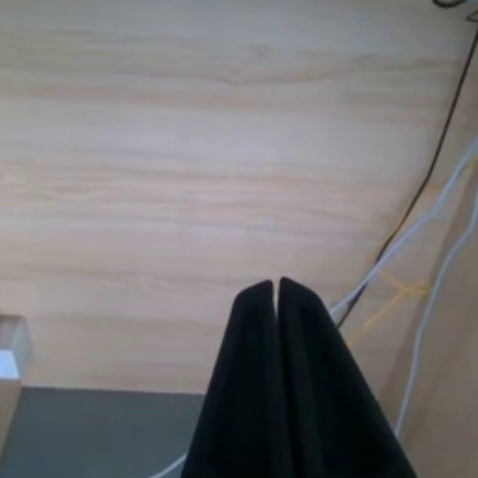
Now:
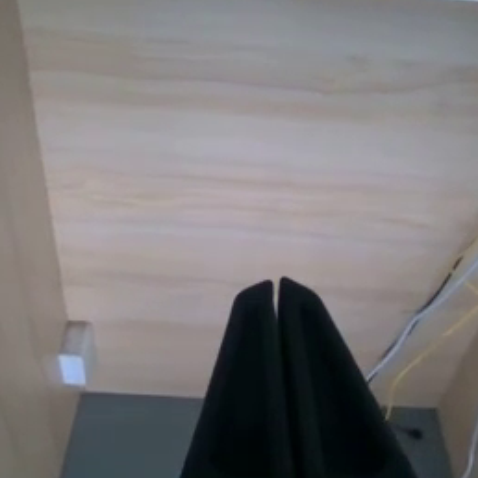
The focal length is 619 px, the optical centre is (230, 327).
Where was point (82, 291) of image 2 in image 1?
[12, 285]
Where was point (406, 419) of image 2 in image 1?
hidden
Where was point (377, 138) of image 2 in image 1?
[286, 128]
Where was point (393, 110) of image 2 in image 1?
[299, 100]
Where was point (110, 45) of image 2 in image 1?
[9, 37]
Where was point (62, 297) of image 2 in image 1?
out of view
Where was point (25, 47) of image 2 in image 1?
out of view
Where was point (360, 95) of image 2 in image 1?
[264, 85]
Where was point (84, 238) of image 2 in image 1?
[7, 231]
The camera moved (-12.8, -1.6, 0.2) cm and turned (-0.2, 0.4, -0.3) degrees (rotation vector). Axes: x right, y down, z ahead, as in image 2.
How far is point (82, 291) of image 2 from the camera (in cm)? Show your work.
In image 1: (12, 285)
Lens distortion: small
With the camera's turn undone = (12, 285) rotated by (0.2, -0.4, 0.3) degrees = (7, 282)
Parallax in x = 7 - 82 = -75 px
Pixels from centre = 7 - 230 = -223 px
Depth = (focal length · move right - pixels from centre · move ahead) / parallax = (619 · (-12.8) - (-223) · 0.2) / (-75) = (-7923.2 - (-44.6)) / (-75) = -7878.6 / (-75) = 105.0 cm
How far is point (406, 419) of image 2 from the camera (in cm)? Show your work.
In image 1: hidden, so can't triangulate
Depth by eye ≈ 122.3 cm
